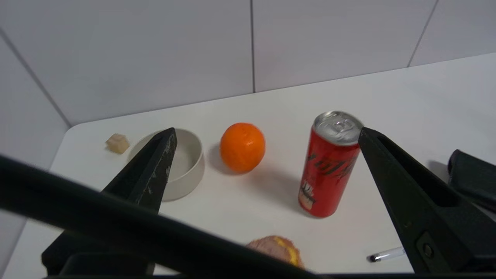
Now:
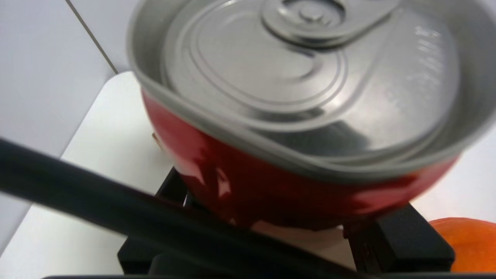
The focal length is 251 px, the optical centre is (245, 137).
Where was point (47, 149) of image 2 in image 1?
[40, 164]
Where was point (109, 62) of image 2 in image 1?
[65, 120]
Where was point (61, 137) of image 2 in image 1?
[46, 158]
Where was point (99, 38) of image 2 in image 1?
[60, 103]
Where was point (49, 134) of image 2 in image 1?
[41, 155]
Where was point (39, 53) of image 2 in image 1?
[32, 112]
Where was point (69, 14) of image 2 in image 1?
[43, 91]
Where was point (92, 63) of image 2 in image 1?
[57, 118]
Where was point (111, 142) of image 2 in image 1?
[79, 155]
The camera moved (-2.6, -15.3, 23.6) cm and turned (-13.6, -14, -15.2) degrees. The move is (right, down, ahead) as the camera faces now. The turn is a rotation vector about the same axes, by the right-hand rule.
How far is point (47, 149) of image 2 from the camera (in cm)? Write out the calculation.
In image 1: (40, 164)
Lens distortion: small
Without the rotation = (40, 164) rotated by (13.6, 14, 15.2) degrees = (130, 64)
Shift in y = 64 − 149 = -85 px
Pixels from centre = 64 − 137 = -73 px
Depth = (focal length × move down − pixels from centre × move ahead) ÷ shift = (251 × (-15.3) − (-73) × 23.6) ÷ (-85) = (-3840.3 − (-1722.8)) ÷ (-85) = -2117.5 ÷ (-85) = 24.9 cm
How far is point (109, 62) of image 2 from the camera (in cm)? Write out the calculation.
In image 1: (65, 120)
Lens distortion: small
Without the rotation = (65, 120) rotated by (13.6, 14, 15.2) degrees = (154, 28)
Shift in x = 154 − 109 = 45 px
Pixels from centre = 154 − 245 = -91 px
Depth = (focal length × move right − pixels from centre × move ahead) ÷ shift = (251 × (-2.6) − (-91) × 23.6) ÷ 45 = (-652.6 − (-2147.6)) ÷ 45 = 1495 ÷ 45 = 33.2 cm
